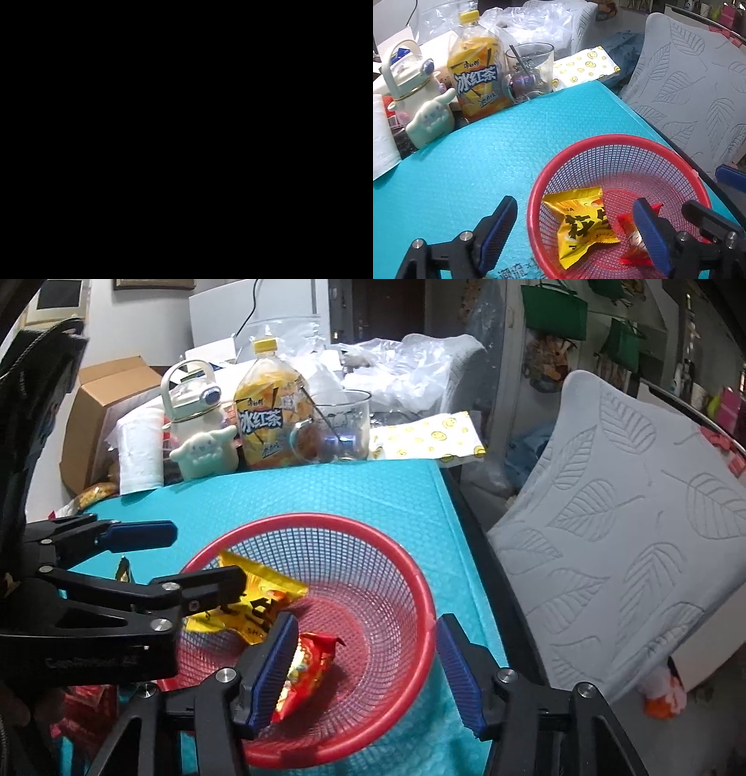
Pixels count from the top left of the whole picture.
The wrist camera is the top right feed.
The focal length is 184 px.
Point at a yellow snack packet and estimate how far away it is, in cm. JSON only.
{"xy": [583, 226], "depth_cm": 14.7}
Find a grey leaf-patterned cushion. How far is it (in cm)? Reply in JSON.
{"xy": [702, 98], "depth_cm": 39.7}
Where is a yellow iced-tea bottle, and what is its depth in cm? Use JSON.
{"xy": [478, 80], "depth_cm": 24.2}
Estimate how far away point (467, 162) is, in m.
0.223
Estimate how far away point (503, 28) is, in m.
0.530
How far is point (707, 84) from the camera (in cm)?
38.0
